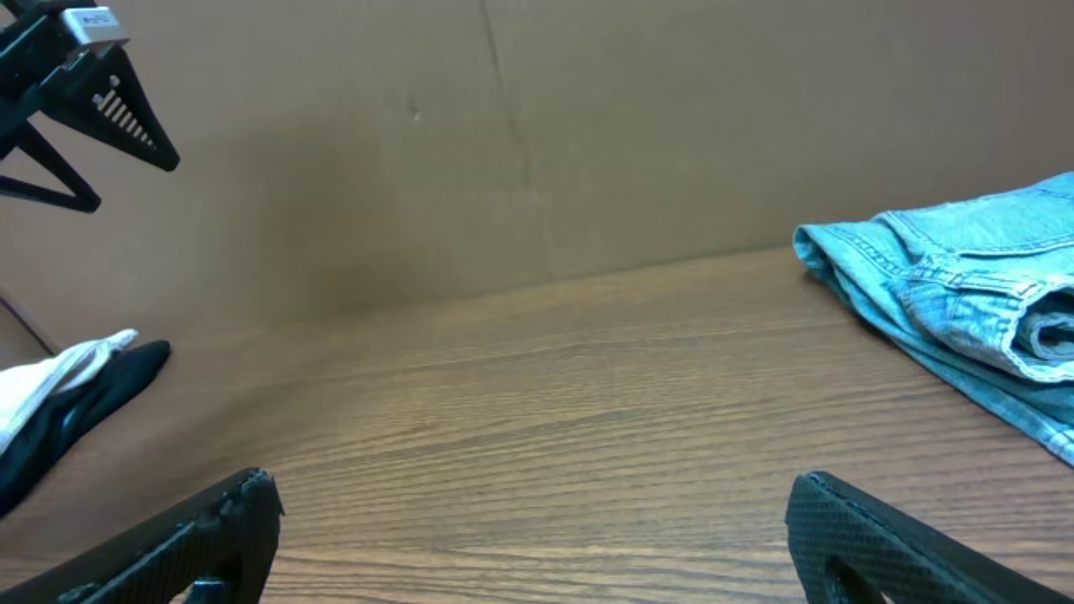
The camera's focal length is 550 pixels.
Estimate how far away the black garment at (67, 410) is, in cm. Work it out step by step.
Physical size: about 5.3 cm
Endpoints: (54, 397), (86, 431)
Size in the image = sqrt((86 - 54)^2 + (431 - 397)^2) = 47 px
Distance from the camera = focal length * physical size / size in the image = 550 * 5.3 / 47 = 62.0 cm
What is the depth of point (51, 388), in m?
0.599
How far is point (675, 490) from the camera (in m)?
0.327
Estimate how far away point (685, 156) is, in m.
0.559
